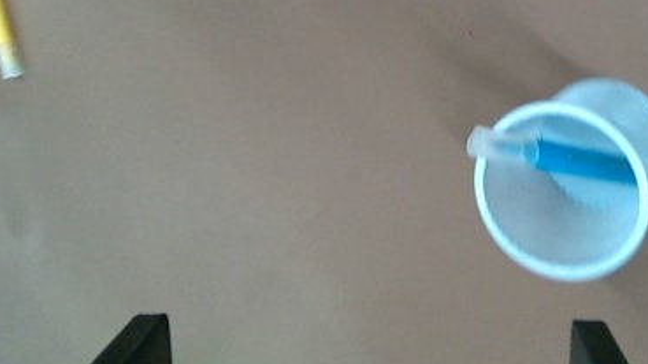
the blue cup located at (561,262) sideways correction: Right 0.084 metres
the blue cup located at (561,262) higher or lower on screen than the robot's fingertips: Higher
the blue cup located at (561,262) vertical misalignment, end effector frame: Down 0.052 metres
